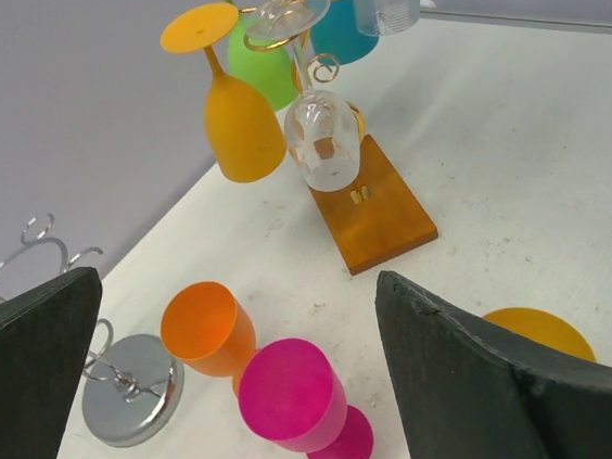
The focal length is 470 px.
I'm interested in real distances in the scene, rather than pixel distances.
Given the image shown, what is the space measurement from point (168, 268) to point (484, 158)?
0.489m

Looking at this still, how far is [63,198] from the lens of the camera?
657 millimetres

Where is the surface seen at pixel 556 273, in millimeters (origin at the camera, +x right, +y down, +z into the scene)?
(272, 49, 547)

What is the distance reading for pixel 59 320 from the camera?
0.112 metres

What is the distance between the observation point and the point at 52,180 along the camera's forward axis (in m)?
0.634

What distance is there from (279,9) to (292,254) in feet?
1.198

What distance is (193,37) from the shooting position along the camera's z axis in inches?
15.80

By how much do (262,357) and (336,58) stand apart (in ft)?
1.231

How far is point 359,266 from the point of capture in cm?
60.9

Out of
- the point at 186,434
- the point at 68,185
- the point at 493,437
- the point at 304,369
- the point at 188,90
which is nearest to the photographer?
the point at 493,437

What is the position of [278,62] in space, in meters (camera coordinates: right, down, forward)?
(-0.030, -0.176, 0.492)

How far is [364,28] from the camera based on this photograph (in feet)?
1.782

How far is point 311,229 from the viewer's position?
2.252ft

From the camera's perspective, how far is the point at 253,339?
0.481m

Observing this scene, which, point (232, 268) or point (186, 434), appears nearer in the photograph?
point (186, 434)

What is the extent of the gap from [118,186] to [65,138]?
11.9cm

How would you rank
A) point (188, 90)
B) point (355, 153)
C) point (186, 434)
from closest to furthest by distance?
point (355, 153) → point (186, 434) → point (188, 90)

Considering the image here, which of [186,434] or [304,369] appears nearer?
[304,369]

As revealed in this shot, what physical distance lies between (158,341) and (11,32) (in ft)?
1.424

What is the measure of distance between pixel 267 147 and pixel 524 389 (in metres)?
0.438

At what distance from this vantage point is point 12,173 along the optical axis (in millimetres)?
588

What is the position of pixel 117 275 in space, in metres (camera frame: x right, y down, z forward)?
(-0.313, 0.076, 0.751)
